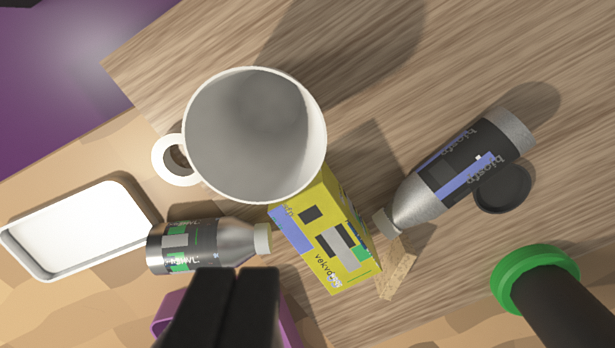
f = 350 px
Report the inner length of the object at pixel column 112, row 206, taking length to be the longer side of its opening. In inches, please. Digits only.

6

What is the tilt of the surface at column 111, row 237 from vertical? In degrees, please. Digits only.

90

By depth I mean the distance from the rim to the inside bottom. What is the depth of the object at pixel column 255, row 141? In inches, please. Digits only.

4

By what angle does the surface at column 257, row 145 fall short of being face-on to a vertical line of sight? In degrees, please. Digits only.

81

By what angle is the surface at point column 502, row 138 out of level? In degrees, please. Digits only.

28

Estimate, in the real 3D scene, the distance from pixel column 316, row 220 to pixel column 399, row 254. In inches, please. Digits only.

4

